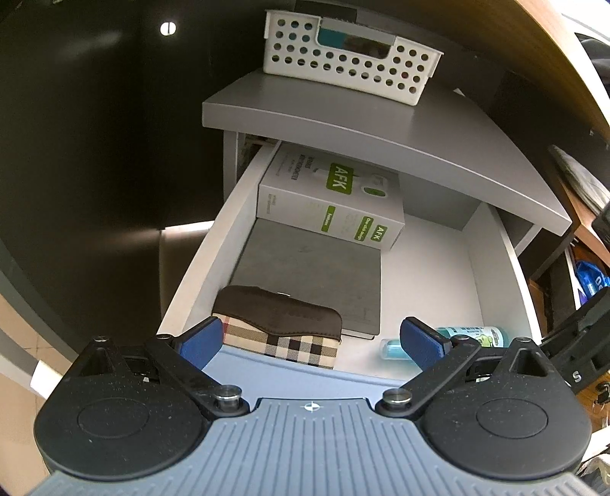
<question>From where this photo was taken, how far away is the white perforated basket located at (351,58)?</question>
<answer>About 27.2 centimetres.</answer>
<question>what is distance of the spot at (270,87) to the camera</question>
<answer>About 26.2 centimetres.</answer>
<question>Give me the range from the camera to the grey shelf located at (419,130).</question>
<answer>About 25.8 centimetres.</answer>
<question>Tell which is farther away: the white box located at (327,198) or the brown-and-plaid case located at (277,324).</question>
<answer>The white box.</answer>
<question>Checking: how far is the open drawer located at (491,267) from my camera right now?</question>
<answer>About 30.9 centimetres.</answer>
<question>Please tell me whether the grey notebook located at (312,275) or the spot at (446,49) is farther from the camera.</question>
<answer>The spot at (446,49).</answer>
